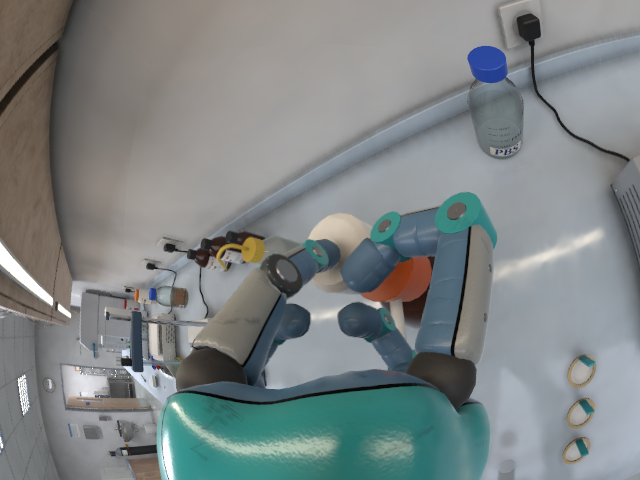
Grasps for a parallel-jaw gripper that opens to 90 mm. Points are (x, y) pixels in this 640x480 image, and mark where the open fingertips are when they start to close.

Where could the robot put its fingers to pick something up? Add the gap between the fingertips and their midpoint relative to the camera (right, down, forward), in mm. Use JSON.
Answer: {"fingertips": [[562, 479], [588, 430]], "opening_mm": 89, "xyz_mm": [365, 308, 110]}

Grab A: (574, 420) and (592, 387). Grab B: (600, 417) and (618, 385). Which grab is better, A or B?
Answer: A

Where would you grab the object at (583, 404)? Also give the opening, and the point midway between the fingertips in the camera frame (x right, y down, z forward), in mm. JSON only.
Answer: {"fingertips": [[583, 414], [588, 394]], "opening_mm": 31, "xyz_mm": [359, 223, 138]}

